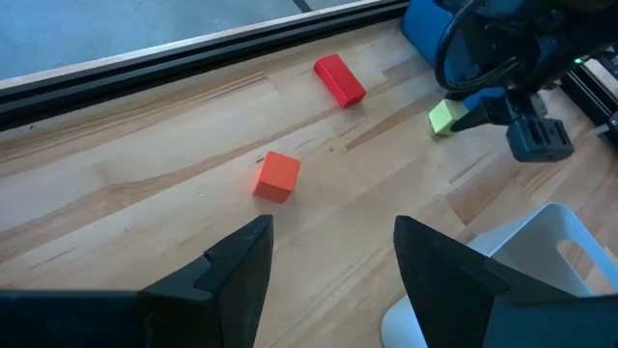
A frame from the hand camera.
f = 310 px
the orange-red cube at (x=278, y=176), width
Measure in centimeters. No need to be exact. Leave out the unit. 3
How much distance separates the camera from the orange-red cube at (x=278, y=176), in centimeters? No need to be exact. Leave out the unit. 26
